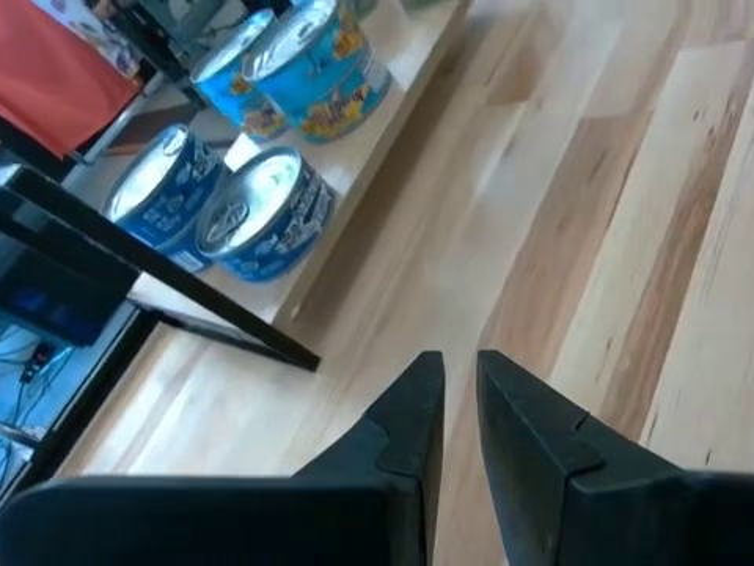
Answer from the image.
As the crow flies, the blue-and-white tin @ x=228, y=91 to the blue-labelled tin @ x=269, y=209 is 16cm.
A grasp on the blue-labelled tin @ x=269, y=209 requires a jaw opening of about 8cm.
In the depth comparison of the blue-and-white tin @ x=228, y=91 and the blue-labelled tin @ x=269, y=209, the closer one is the blue-labelled tin.
